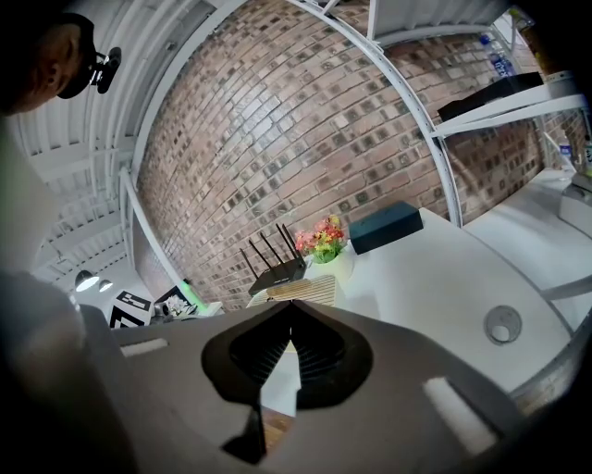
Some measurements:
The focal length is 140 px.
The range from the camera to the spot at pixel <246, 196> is 67.8 cm.
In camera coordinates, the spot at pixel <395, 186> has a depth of 45.5 cm.
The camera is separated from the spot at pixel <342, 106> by 39.9 cm.
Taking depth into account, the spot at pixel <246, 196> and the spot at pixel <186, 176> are 52.6 cm apart.
